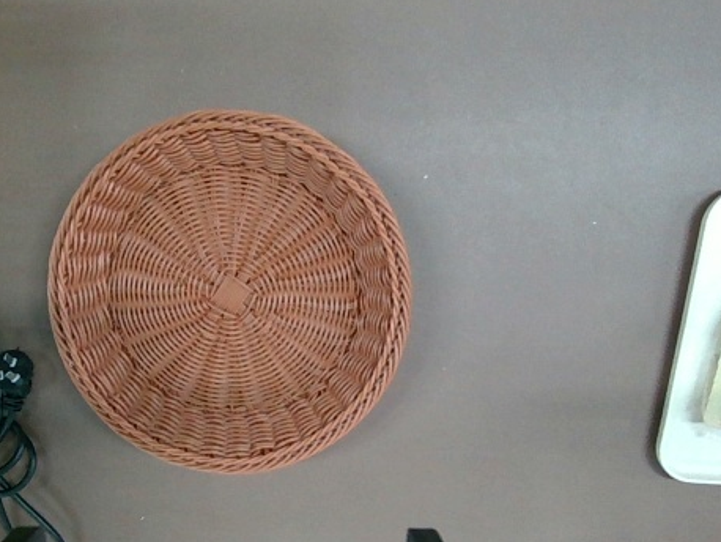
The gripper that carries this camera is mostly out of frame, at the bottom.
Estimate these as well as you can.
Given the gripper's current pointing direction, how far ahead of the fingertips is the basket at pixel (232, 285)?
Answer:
14.8in
